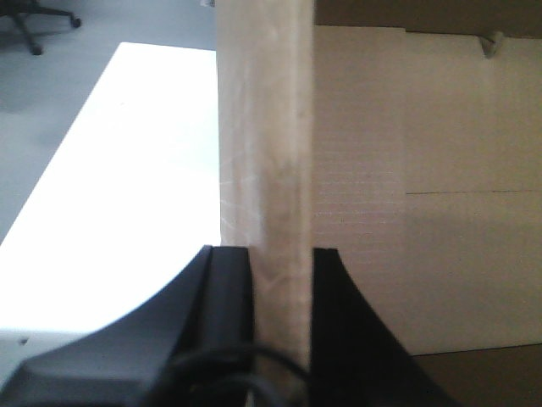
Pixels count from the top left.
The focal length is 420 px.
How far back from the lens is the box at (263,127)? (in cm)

~9.1 cm

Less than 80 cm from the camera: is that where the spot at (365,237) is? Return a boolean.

True

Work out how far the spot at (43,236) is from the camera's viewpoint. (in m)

~0.539 m

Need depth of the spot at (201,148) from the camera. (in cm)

~68.3 cm

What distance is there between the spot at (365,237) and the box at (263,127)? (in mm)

~253 mm

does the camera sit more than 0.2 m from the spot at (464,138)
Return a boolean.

True

